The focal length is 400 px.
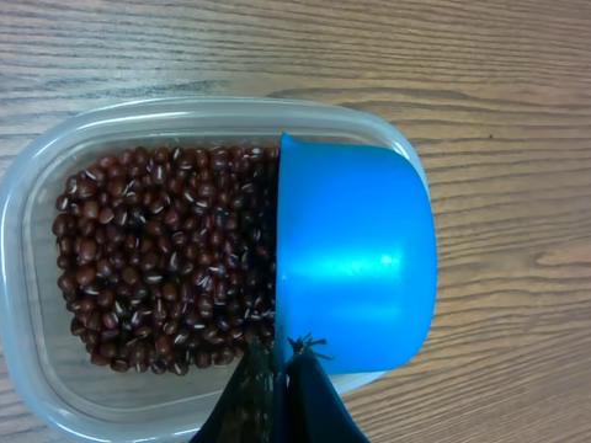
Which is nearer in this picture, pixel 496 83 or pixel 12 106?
pixel 12 106

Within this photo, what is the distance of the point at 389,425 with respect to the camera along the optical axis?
0.268 m

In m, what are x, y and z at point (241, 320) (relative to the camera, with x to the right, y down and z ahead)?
(-0.022, 0.041, 0.167)

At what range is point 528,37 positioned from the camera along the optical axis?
28.1 centimetres

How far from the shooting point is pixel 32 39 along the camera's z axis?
17.1 centimetres

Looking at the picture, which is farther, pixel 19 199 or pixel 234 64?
pixel 234 64

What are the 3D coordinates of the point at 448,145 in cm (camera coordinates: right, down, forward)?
(10.1, -5.0, 26.3)

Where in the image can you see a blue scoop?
[355,251]

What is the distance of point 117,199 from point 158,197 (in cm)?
1.5

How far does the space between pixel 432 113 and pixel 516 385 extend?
222 millimetres

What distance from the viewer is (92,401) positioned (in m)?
0.195

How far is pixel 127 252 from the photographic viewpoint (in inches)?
5.97

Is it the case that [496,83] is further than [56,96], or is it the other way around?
[496,83]

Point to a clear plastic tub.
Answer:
(16, 222)

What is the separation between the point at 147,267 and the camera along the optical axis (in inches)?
5.95

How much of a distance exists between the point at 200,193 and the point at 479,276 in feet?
0.712

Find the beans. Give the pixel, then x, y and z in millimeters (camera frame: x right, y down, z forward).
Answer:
(165, 257), at (-50, 14, 154)

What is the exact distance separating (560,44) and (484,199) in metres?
0.132

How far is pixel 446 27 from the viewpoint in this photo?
0.253 metres

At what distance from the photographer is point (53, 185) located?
17.5cm
